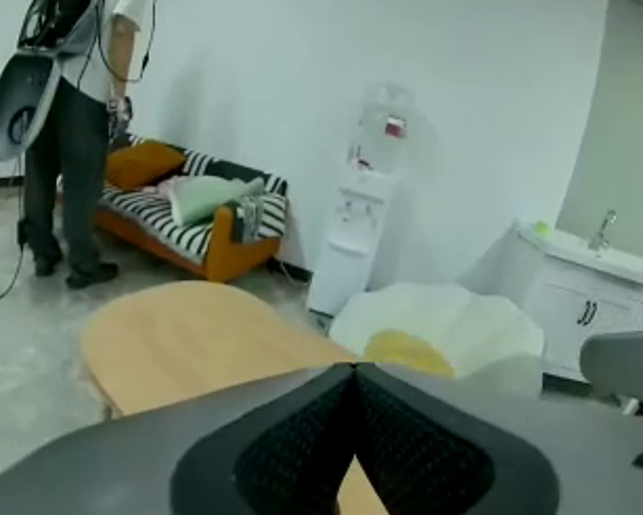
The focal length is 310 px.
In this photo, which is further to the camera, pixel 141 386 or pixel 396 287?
pixel 396 287

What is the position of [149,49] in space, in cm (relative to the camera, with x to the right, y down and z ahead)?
(-137.1, -155.8, 198.5)

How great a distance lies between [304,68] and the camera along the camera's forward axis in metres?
1.71

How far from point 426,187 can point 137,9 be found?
5.570ft

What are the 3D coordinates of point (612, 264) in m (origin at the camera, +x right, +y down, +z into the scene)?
(1.284, 0.076, 1.089)

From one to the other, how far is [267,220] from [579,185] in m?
1.80

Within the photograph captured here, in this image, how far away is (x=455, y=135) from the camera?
5.155ft

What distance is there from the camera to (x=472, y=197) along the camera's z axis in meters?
1.65

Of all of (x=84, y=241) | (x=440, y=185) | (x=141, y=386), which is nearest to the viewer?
(x=141, y=386)

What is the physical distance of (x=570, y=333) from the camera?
1253mm

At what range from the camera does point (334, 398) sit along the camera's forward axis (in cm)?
9.9

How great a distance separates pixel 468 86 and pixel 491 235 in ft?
2.83

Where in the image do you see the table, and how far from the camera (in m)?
(187, 325), 0.751 m

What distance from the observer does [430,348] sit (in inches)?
51.71

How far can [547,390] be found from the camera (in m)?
1.40

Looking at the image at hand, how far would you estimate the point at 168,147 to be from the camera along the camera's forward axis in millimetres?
2044

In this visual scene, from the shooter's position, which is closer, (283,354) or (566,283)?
(283,354)

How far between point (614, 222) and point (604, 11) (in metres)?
1.28
